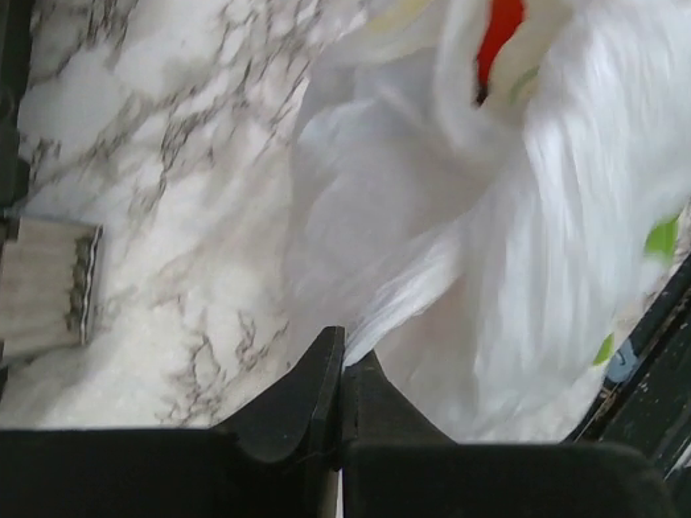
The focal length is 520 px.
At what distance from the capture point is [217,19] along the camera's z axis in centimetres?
30.2

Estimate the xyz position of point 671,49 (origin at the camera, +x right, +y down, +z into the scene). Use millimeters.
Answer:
(81, -52, 126)

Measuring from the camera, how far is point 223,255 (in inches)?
12.00

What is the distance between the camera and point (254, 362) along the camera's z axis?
1.013ft

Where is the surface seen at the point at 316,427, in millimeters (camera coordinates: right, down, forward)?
(-4, 26, 79)

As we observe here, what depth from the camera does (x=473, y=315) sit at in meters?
0.129

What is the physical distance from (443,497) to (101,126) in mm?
311

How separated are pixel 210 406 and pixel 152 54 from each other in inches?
8.01

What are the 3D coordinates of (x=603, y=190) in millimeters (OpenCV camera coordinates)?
(63, -17, 124)

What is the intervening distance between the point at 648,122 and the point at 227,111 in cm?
23.3

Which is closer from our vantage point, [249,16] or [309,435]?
[309,435]

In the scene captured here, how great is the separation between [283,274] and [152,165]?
0.096 m

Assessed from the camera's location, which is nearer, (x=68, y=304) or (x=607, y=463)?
(x=607, y=463)

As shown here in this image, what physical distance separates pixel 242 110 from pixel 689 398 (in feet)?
1.200

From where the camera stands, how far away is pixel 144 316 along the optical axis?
0.298m

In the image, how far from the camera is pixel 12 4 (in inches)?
10.01

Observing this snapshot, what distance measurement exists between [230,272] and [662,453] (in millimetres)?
329

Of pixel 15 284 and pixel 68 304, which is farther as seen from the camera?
pixel 68 304

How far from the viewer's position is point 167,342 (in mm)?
301

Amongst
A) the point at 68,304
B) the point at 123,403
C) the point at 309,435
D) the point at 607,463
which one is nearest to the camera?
the point at 607,463

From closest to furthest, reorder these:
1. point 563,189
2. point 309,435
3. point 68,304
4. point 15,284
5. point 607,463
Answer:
point 607,463, point 309,435, point 563,189, point 15,284, point 68,304

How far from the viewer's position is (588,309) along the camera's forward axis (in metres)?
0.130

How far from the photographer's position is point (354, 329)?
13.1cm
